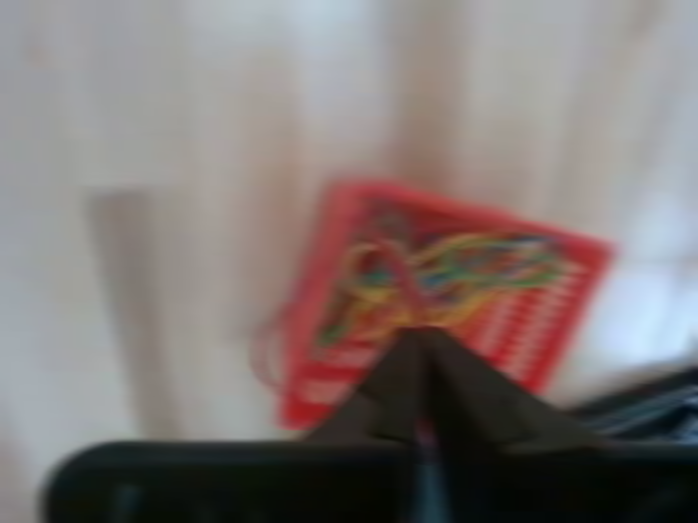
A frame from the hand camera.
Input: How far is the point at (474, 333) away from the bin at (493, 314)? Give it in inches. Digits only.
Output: 0.7
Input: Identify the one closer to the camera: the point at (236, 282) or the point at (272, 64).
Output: point at (272, 64)
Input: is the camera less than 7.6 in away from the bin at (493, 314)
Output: No
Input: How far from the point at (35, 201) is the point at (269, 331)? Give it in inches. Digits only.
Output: 4.5
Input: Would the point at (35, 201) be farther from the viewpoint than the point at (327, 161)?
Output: No
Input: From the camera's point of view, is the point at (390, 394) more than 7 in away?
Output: No
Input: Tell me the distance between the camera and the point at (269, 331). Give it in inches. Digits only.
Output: 9.7
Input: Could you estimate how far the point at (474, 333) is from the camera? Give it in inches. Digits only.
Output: 11.7
